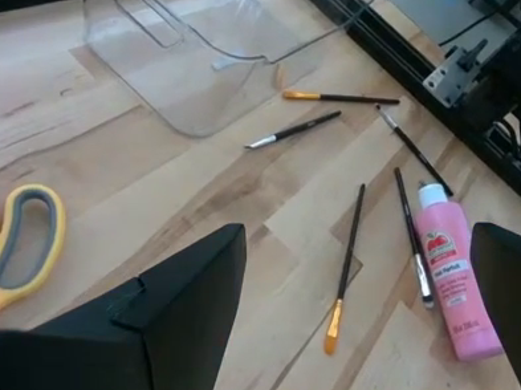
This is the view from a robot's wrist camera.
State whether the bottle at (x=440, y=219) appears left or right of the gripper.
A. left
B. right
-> B
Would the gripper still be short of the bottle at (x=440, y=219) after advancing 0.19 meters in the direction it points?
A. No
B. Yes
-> B
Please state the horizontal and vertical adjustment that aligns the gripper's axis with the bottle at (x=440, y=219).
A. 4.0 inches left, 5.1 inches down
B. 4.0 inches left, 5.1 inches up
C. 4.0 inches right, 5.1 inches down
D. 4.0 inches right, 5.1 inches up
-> C
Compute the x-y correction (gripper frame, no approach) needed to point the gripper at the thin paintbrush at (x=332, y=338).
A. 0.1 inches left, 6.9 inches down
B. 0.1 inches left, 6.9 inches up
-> A
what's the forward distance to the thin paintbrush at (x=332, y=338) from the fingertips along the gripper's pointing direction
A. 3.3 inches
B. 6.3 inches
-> B
